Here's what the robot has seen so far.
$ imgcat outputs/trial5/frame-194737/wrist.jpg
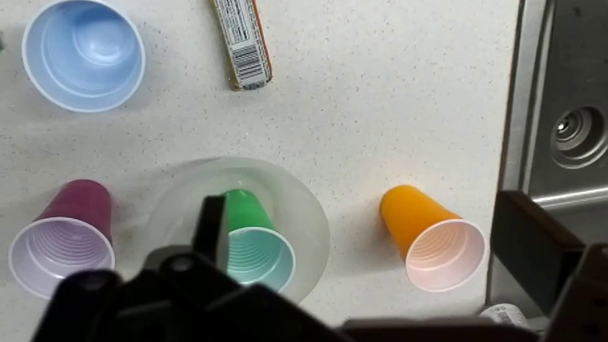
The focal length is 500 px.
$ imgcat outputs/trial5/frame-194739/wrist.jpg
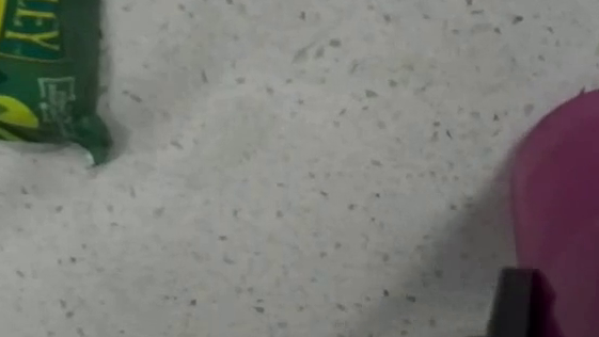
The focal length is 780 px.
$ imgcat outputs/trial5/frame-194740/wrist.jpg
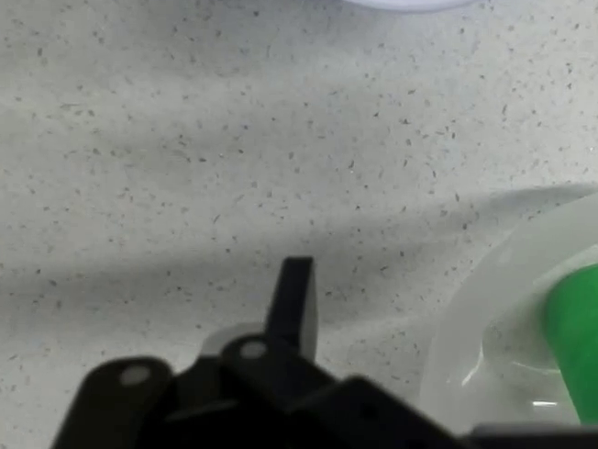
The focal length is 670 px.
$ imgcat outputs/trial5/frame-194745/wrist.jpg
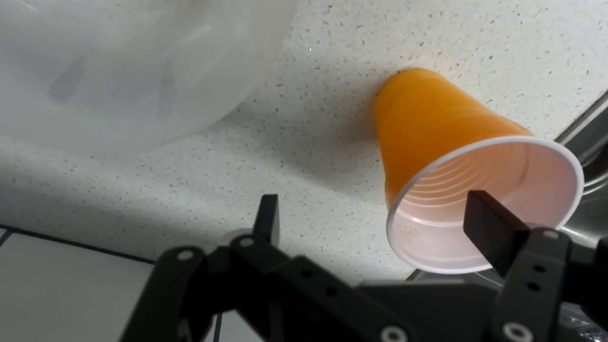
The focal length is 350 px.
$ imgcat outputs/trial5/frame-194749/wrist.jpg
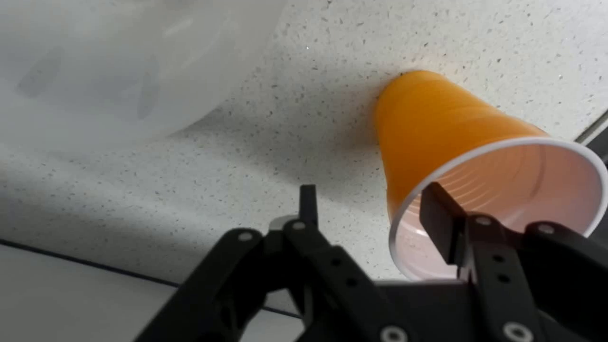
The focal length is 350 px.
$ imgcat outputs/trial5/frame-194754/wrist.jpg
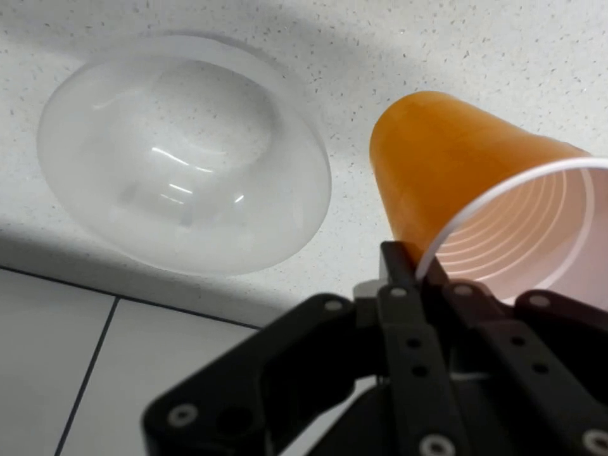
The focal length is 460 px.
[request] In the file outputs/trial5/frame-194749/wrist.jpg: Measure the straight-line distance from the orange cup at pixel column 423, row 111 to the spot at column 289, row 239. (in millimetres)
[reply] Around 112 mm.
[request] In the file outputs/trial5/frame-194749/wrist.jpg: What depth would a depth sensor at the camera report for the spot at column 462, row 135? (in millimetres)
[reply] 152 mm from the camera.
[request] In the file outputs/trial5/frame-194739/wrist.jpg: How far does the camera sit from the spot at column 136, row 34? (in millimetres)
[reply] It's 218 mm away.
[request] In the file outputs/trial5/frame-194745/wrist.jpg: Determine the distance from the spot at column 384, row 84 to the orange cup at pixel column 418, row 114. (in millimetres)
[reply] Looks like 67 mm.
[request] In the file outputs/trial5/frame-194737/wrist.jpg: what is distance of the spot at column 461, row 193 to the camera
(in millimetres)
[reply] 658 mm, roughly.
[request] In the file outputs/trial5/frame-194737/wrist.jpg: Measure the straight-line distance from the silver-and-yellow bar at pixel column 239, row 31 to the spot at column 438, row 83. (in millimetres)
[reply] My estimate is 243 mm.
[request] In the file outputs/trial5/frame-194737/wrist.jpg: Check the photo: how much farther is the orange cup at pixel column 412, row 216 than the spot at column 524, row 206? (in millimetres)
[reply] Estimated 414 mm.
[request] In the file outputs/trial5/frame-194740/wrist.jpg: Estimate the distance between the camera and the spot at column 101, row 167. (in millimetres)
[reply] About 299 mm.
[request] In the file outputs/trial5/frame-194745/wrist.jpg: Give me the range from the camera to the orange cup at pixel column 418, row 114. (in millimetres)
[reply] About 197 mm from the camera.
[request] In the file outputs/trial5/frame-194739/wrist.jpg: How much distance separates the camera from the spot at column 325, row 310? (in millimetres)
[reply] 246 mm or so.
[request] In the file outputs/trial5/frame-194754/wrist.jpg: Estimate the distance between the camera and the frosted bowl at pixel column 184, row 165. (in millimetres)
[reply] Close to 418 mm.
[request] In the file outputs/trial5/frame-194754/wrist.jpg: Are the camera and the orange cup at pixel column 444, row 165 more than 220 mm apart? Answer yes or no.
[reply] No
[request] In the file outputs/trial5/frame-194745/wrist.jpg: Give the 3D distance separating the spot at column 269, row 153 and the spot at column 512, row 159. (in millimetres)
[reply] Just about 174 mm.
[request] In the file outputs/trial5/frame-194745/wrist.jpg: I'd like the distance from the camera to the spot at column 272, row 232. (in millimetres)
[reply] The camera is 129 mm from the spot at column 272, row 232.
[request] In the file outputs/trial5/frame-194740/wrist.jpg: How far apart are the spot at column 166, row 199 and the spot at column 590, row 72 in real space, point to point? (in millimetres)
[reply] That's roughly 195 mm.
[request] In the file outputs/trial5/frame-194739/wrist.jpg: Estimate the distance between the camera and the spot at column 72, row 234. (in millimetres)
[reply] The depth is 246 mm.
